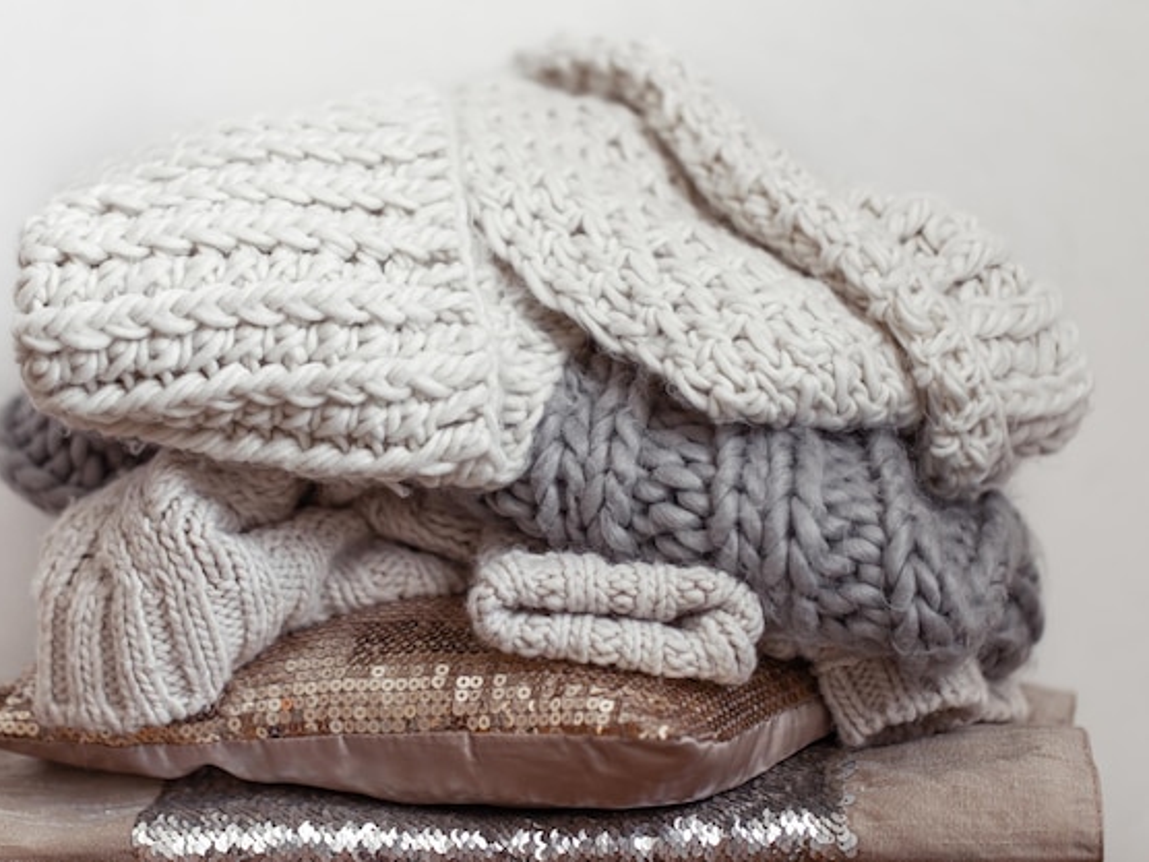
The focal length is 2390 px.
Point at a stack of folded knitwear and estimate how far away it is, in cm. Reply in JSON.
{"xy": [528, 412], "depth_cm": 109.3}
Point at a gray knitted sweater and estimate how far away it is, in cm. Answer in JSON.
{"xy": [720, 511], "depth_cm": 107.6}
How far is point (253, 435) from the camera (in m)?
1.065
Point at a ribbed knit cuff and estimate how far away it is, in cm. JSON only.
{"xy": [906, 699], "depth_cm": 112.5}
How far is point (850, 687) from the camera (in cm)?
113.8
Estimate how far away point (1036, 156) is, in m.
1.288
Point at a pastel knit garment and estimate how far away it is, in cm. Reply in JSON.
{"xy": [511, 273], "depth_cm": 111.5}
